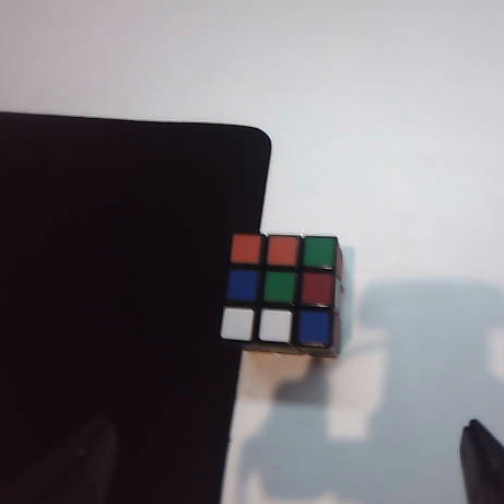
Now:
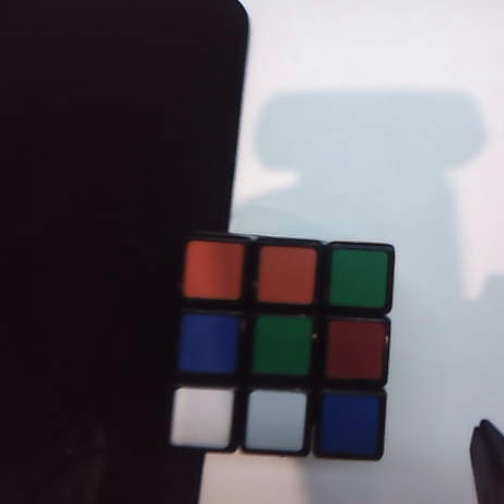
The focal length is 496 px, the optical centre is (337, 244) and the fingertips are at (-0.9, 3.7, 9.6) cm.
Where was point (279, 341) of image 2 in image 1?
[277, 284]
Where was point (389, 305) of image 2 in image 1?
[335, 267]
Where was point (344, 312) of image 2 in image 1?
[311, 269]
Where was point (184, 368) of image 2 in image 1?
[229, 298]
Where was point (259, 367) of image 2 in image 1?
[267, 297]
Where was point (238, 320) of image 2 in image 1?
[257, 273]
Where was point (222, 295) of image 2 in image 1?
[249, 261]
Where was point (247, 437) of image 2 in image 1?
[260, 334]
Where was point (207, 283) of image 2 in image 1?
[242, 255]
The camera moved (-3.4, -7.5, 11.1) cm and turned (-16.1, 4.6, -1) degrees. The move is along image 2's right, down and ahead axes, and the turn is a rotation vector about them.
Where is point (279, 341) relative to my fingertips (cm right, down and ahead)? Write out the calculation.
Same point in image 1: (277, 284)
Lens distortion: small
Without the rotation = (277, 284) rotated by (16.1, -4.6, 1) degrees = (235, 141)
Parallax in y = 141 − 341 = -200 px
Pixels from centre = 141 − 244 = -103 px
Depth = (focal length × move down − pixels from centre × move ahead) / parallax = (496 × (-7.5) − (-103) × 11.1) / (-200) = (-3720 − (-1143.3)) / (-200) = -2576.7 / (-200) = 12.9 cm
Right of the camera = (x − centre x) × depth / focal length = (279 − 337) × 12.9 / 496 = -1.5 cm
Down from the camera = (y − centre y) × depth / focal length = (341 − 244) × 12.9 / 496 = 2.5 cm
Offset = (right, down, depth) − fingertips = (-1.5, 2.5, 12.9) − (-0.9, 3.7, 9.6) = (-0.6, -1.2, 3.3) cm
Between the fingers? no
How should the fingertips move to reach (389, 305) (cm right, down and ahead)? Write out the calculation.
Same point in image 1: (335, 267)
Lens distortion: small
Without the rotation = (335, 267) rotated by (16.1, -4.6, 1) degrees = (295, 125)
Parallax in y = 125 − 305 = -180 px
Pixels from centre = 125 − 244 = -119 px
Depth = (focal length × move down − pixels from centre × move ahead) / parallax = (496 × (-7.5) − (-119) × 11.1) / (-180) = (-3720 − (-1320.9)) / (-180) = -2399.1 / (-180) = 13.3 cm
Right of the camera = (x − centre x) × depth / focal length = (389 − 337) × 13.3 / 496 = 1.4 cm
Down from the camera = (y − centre y) × depth / focal length = (305 − 244) × 13.3 / 496 = 1.6 cm
Offset = (right, down, depth) − fingertips = (1.4, 1.6, 13.3) − (-0.9, 3.7, 9.6) = (2.3, -2.1, 3.7) cm
Between the fingers? no
